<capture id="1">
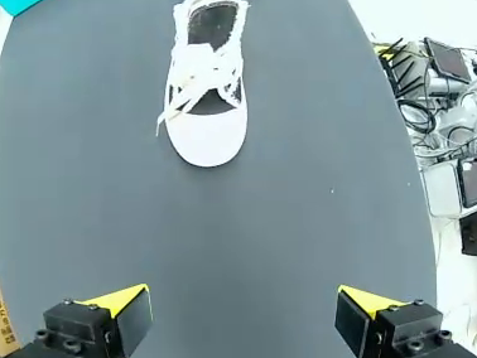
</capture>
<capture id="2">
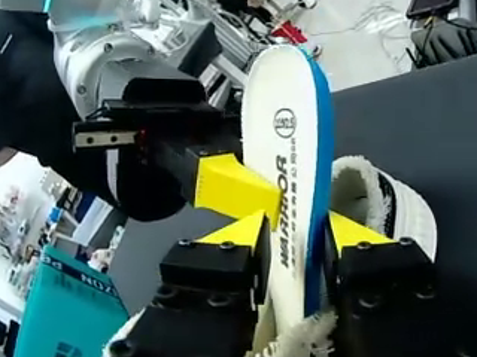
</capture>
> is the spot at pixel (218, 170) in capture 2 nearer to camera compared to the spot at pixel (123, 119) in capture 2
yes
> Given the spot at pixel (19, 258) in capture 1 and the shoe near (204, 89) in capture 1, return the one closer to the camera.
the shoe near (204, 89) in capture 1
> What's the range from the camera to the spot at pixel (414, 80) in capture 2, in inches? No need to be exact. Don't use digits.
eight inches
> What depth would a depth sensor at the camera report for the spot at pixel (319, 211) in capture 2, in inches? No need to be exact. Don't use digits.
four inches
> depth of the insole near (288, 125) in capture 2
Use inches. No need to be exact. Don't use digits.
five inches
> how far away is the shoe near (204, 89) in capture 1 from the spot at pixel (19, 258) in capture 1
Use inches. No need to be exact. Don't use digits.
fifteen inches
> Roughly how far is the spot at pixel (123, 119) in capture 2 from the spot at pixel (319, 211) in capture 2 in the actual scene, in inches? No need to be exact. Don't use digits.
five inches
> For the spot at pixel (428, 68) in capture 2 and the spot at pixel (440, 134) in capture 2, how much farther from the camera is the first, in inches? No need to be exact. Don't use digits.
one inch
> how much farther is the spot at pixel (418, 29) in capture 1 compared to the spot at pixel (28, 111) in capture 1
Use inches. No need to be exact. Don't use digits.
thirty-six inches
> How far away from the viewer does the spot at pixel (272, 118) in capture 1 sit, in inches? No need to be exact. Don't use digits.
thirteen inches
